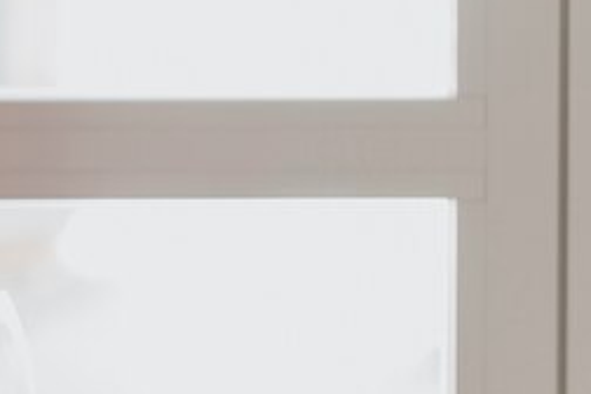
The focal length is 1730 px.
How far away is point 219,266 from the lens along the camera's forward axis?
1520 millimetres

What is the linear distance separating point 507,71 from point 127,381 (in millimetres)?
427

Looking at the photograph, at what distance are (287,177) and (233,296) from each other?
0.45ft

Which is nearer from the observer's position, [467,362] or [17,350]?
[17,350]

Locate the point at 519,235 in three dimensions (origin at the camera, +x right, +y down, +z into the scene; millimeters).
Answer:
(188, 33, 1477)

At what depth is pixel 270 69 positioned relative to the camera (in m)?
1.50

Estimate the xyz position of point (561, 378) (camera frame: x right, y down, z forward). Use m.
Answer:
(0.23, 0.16, 1.50)

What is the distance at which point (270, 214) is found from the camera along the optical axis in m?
1.52

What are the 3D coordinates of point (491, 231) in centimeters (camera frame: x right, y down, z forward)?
(16, 3, 147)

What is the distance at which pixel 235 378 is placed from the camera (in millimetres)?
1539

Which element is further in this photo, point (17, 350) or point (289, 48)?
point (289, 48)

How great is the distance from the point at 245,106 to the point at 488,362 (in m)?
0.30

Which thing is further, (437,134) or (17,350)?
(437,134)

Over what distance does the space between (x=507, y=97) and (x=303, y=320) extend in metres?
0.27

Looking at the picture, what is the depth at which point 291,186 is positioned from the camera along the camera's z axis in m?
1.45

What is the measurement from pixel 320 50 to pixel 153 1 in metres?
0.15

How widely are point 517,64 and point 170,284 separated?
0.35 m

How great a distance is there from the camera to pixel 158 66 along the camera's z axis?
4.89ft

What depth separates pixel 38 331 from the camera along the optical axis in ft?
5.00

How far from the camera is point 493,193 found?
1.47 metres

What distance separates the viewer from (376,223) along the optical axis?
1.52 m
